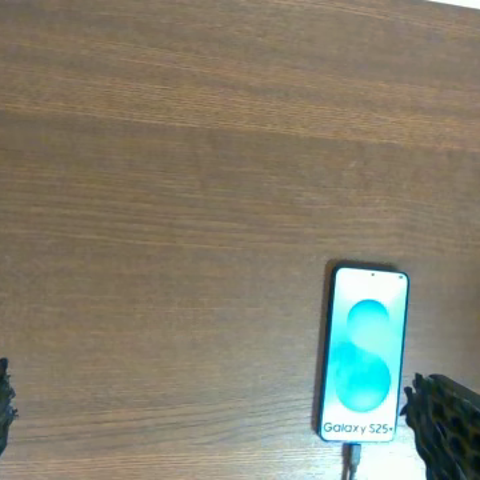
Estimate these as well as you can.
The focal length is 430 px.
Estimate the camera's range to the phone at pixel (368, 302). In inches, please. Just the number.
15.6

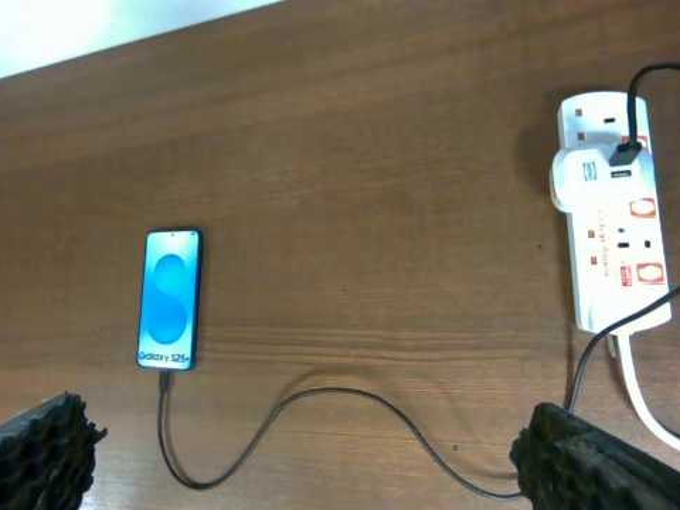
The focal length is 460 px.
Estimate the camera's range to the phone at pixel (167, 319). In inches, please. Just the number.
20.4

